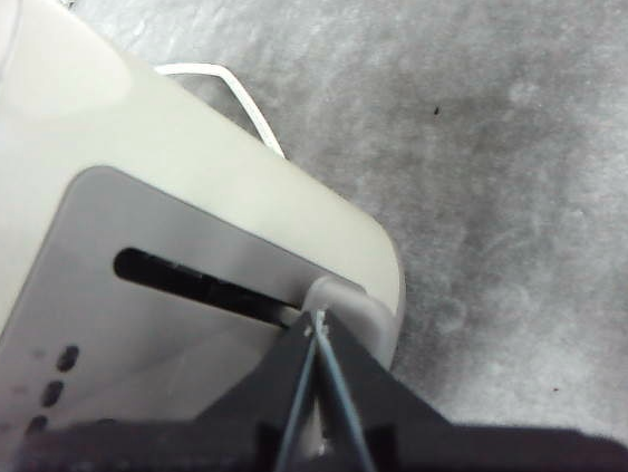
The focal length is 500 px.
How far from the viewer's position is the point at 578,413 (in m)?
0.17

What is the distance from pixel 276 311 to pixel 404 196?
0.12m

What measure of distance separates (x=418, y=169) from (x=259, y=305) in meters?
0.13

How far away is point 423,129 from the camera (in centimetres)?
24.6

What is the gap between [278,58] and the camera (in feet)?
1.13

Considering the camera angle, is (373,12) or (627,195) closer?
(627,195)

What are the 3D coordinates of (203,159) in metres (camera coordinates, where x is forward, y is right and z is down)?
(0.125, -0.028, -0.019)

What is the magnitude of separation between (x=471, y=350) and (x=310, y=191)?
92 mm

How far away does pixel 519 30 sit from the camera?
231 millimetres

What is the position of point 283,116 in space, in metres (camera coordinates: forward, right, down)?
(0.320, -0.019, -0.076)

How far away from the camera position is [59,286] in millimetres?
98

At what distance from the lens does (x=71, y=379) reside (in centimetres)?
10.4

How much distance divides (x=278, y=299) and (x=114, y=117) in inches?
2.55

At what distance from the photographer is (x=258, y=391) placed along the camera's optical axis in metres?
0.09

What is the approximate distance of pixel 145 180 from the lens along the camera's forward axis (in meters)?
0.11

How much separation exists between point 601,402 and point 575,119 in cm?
10.8

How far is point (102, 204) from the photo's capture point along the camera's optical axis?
10.2 cm

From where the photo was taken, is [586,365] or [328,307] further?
[586,365]

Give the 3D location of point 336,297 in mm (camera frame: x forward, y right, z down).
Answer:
(151, 7, 18)

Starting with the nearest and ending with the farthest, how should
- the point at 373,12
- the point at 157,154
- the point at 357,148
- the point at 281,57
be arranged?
the point at 157,154
the point at 357,148
the point at 373,12
the point at 281,57

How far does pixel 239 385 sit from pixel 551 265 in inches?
5.58

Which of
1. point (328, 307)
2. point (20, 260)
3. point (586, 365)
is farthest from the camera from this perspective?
point (586, 365)

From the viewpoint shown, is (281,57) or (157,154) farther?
(281,57)
